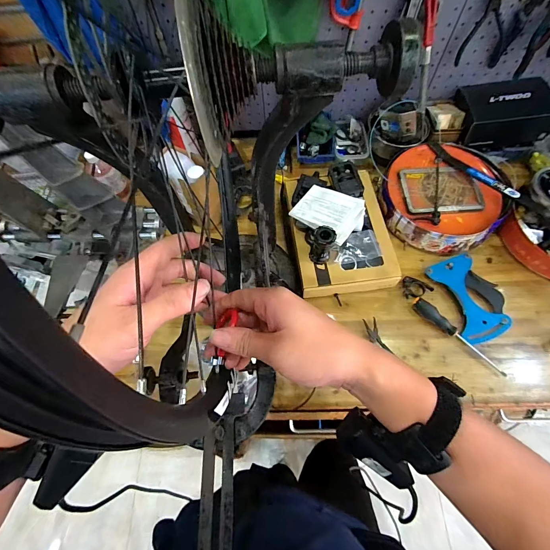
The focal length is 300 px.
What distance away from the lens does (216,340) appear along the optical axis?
0.248 metres

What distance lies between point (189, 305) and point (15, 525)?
5.487 ft

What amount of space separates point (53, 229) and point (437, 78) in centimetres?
101.6

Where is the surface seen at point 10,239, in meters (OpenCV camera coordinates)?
(-0.593, -0.081, 0.683)

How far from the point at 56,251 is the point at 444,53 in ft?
3.576

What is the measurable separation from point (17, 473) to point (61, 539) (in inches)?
58.03

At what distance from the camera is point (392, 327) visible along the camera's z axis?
0.677m

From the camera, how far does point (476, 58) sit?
72.6cm

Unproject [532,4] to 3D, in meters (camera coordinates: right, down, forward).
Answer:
(0.543, -0.571, 0.610)

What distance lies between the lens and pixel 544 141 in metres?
0.790

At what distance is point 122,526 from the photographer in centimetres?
121.2

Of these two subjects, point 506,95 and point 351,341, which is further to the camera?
point 506,95

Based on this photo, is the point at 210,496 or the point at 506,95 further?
the point at 506,95

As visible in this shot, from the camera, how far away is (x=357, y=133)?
86.5 cm

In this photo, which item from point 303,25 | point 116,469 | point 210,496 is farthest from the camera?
point 116,469

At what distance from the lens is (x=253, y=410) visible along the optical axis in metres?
0.300

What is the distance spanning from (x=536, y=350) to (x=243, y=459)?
1.050 meters

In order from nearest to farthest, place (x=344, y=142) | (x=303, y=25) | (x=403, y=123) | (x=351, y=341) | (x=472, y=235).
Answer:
(x=351, y=341), (x=303, y=25), (x=472, y=235), (x=403, y=123), (x=344, y=142)

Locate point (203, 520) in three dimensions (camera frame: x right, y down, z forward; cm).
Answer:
(-6.0, 20.7, 26.3)

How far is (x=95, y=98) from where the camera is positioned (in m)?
0.212

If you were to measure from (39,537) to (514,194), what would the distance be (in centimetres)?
199.6

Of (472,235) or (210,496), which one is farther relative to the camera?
(472,235)

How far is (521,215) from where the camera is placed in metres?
0.749
